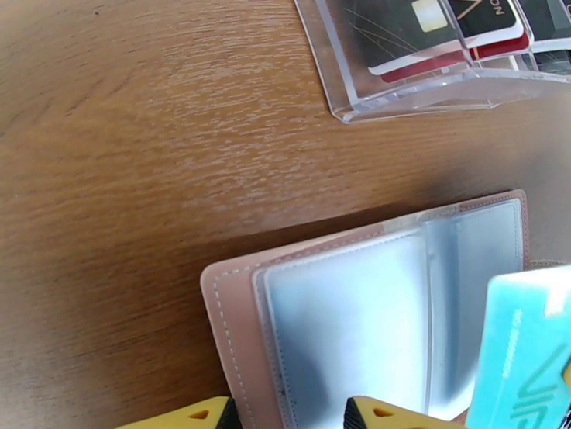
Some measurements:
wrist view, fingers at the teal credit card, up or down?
up
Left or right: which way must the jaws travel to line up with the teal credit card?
right
